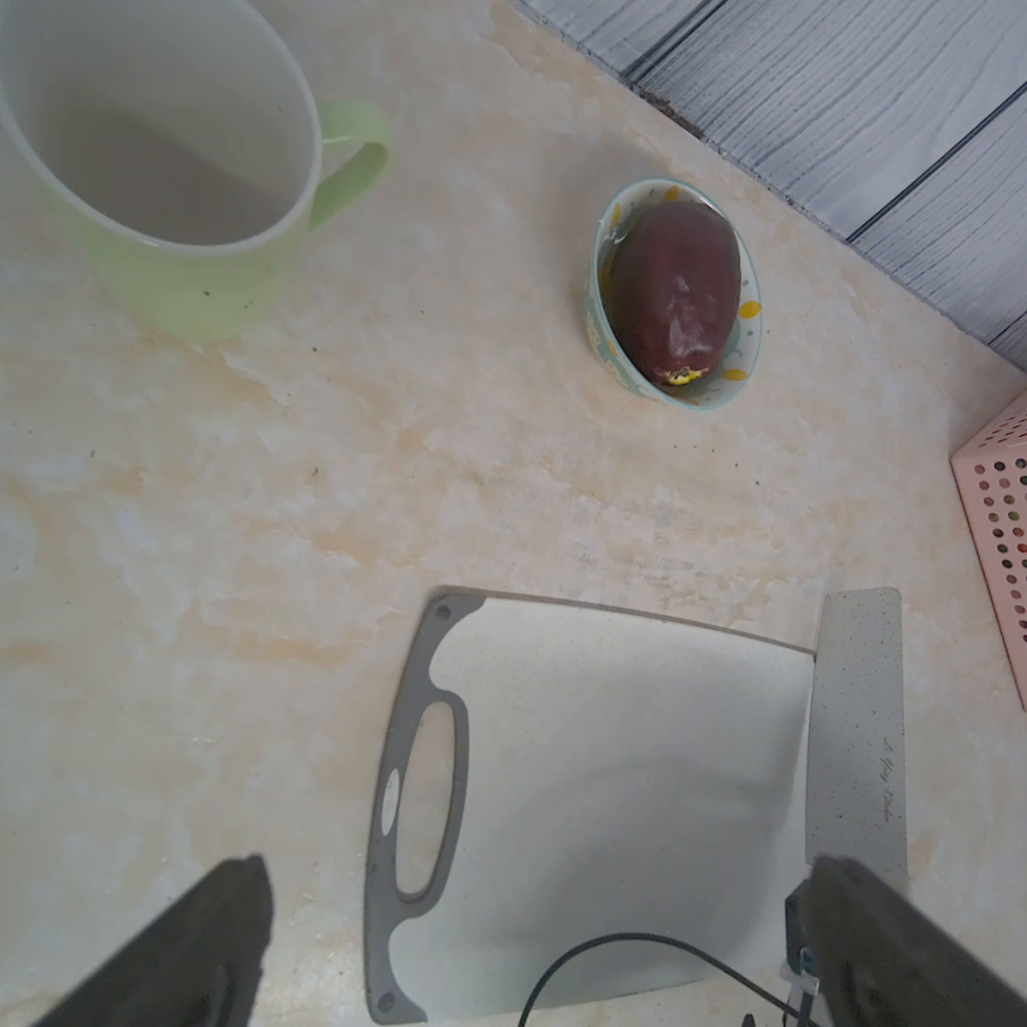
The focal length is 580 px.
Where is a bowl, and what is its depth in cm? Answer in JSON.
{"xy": [722, 382], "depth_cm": 34.0}
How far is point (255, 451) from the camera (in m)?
0.265
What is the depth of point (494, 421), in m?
0.322
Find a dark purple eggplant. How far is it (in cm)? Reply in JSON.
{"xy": [676, 270], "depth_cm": 29.5}
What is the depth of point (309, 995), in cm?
26.4
